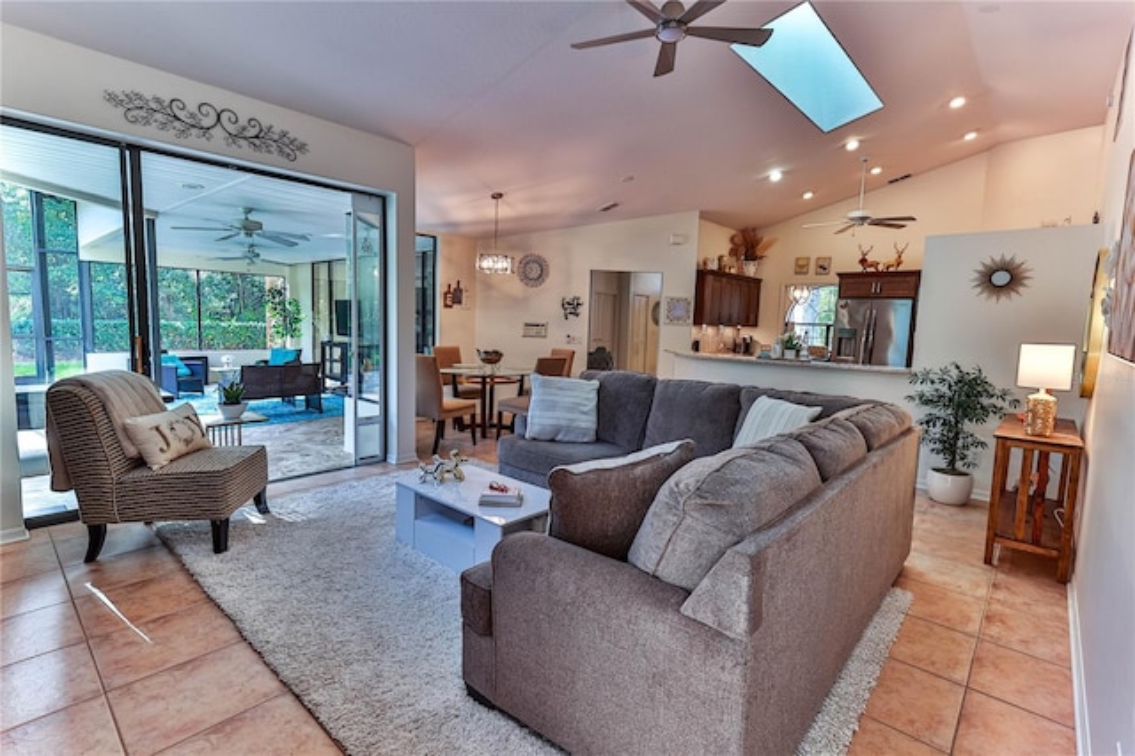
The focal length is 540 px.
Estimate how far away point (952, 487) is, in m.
4.223
